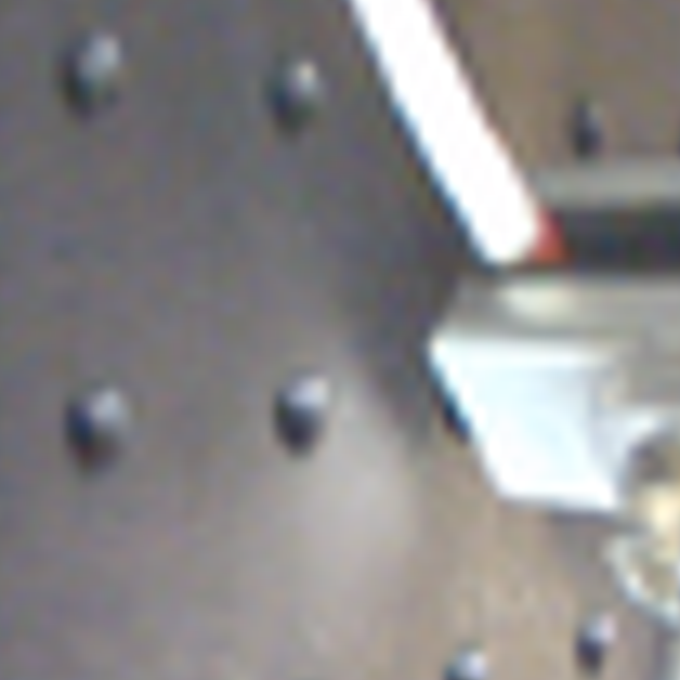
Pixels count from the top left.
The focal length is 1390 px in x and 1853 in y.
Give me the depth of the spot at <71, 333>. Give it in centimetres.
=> It's roughly 12.5 centimetres from the lens.
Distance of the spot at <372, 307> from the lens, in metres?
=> Looks like 0.150 metres.
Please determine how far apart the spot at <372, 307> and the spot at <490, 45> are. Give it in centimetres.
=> That's roughly 3.1 centimetres.
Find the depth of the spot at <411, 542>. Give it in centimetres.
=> Looks like 15.4 centimetres.
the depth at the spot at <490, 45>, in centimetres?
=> Depth: 16.4 centimetres.
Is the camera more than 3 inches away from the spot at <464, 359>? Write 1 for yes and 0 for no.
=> 1
